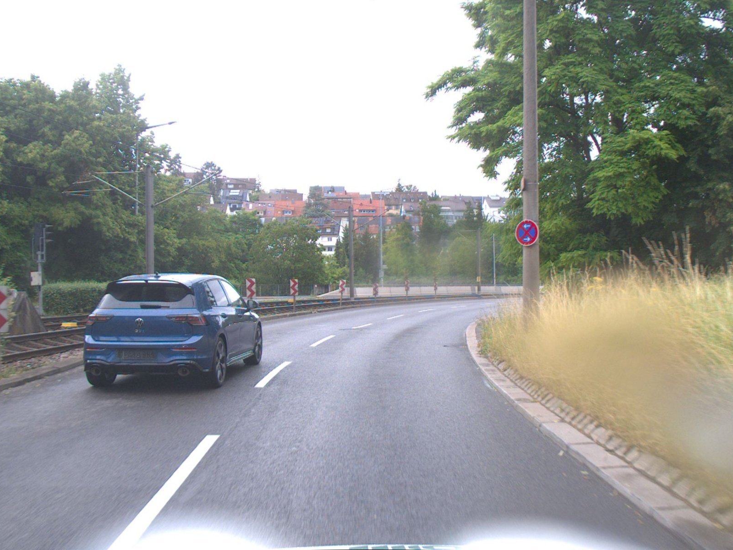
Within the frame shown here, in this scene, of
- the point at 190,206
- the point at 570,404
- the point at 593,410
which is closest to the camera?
the point at 593,410

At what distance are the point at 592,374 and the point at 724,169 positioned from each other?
1868cm

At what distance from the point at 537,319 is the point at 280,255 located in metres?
55.9

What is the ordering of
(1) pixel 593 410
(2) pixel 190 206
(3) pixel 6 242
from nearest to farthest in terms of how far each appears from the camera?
(1) pixel 593 410
(3) pixel 6 242
(2) pixel 190 206

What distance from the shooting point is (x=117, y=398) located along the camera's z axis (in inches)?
344

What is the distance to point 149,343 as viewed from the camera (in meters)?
8.57

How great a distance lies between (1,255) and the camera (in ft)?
140

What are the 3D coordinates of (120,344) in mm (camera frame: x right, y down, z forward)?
(-2857, 768, 8598)

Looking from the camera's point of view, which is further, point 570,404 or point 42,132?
point 42,132

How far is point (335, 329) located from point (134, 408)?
41.1 ft

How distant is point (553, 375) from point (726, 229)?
1682 centimetres

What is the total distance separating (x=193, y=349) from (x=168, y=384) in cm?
98

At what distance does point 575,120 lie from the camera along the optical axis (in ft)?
80.6

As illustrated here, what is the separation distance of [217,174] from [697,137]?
15.8m

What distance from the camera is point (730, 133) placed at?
921 inches

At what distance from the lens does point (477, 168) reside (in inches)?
1009

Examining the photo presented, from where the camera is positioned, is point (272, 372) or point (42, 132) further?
point (42, 132)

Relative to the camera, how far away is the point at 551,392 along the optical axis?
8604 mm

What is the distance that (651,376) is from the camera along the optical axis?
6434mm

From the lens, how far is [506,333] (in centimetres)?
1283

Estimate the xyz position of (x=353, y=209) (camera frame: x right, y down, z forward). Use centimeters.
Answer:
(-78, -389, 4629)

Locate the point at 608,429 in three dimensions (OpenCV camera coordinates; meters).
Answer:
(2.16, 1.32, 6.61)

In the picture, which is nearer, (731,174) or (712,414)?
(712,414)
